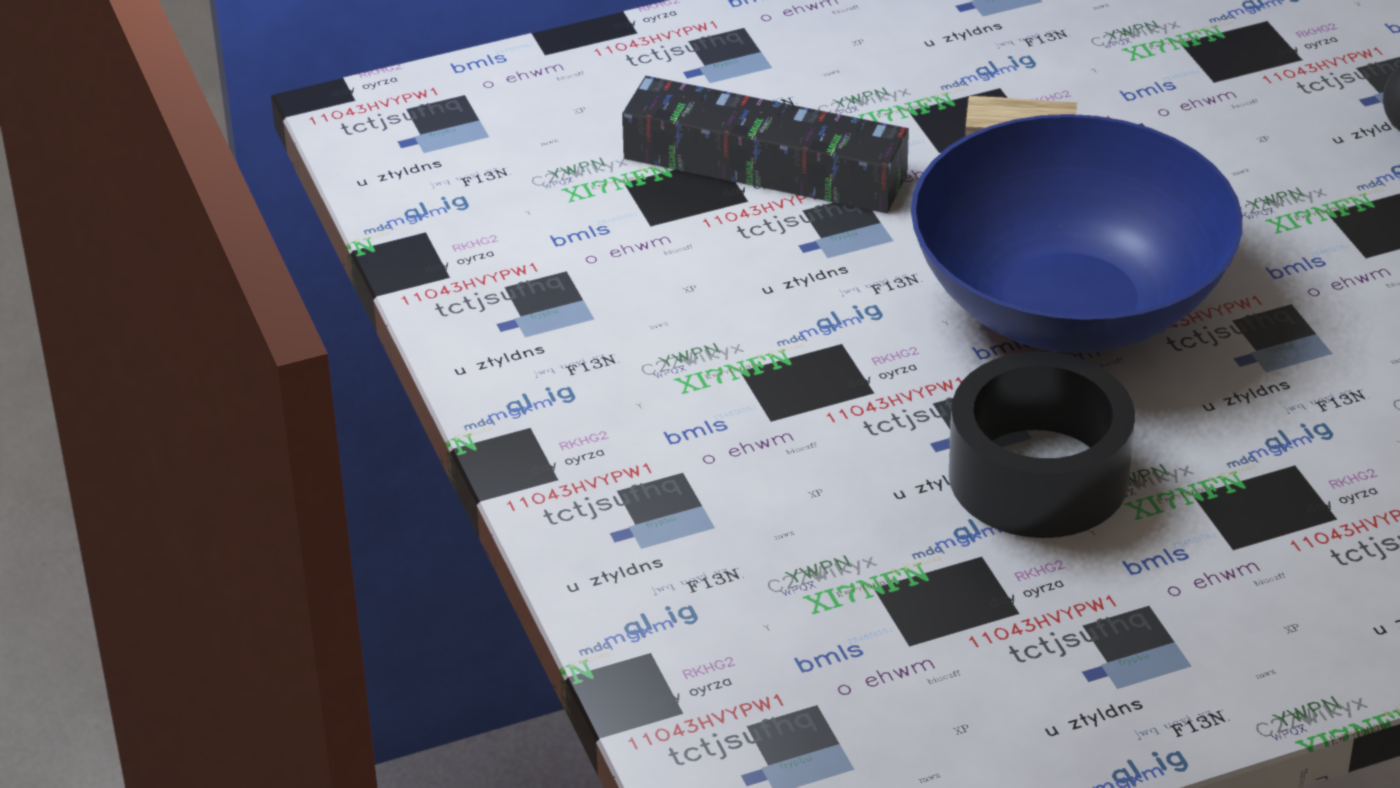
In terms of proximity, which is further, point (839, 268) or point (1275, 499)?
point (839, 268)

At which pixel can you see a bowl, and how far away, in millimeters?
[1075, 229], 2027 millimeters

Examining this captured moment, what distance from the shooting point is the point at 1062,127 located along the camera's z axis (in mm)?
2021

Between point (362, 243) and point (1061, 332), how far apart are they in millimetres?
437

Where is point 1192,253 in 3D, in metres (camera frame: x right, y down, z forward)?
(0.289, -0.082, 1.984)

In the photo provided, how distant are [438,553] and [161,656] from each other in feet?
1.986

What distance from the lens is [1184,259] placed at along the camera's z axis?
198.7 cm

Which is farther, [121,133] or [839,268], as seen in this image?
[839,268]

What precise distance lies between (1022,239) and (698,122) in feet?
0.696

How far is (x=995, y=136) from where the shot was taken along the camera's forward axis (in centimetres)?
201.4

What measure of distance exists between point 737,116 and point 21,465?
1138 millimetres

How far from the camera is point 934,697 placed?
5.753 feet

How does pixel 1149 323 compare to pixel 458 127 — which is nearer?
pixel 1149 323

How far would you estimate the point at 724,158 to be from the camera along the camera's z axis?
2072mm

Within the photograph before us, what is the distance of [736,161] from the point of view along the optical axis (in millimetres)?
2071

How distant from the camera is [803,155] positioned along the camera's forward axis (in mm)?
2049

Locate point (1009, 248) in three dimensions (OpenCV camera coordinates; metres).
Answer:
(0.185, -0.087, 2.019)

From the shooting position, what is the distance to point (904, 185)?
207.8 cm
